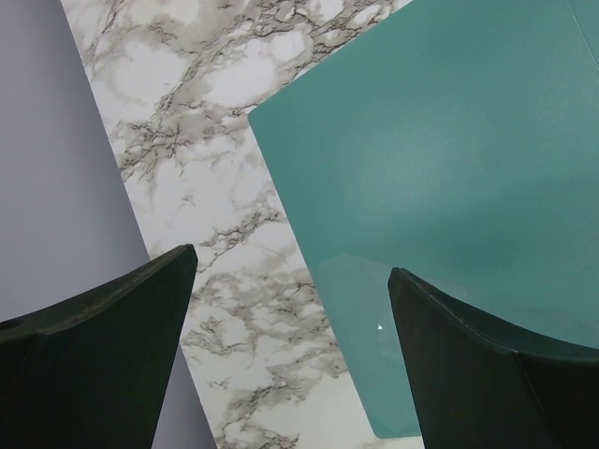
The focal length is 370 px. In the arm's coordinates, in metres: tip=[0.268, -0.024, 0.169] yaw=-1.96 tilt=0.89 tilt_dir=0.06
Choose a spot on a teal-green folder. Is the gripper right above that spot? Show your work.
Teal-green folder: pixel (433, 152)
Going straight down, the gripper lands at: (388, 234)
Offset right in the picture ≈ 0.032 m
Offset up in the picture ≈ 0.062 m
Picture right, in the arm's axes = (cos(yaw), sin(yaw)) = (cos(-1.96), sin(-1.96)) = (-0.379, -0.925)
Picture up, in the arm's axes = (-sin(yaw), cos(yaw)) = (0.925, -0.379)
Move = offset right * picture right + offset up * picture up = 0.032 * (-0.379, -0.925) + 0.062 * (0.925, -0.379) = (0.045, -0.053) m
Target = tip + move = (0.268, -0.024) + (0.045, -0.053) = (0.313, -0.077) m
Length of the move = sqrt(0.045^2 + (-0.053)^2) = 0.070 m
Lined up (within 0.02 m)? 0.070 >= 0.02, so no
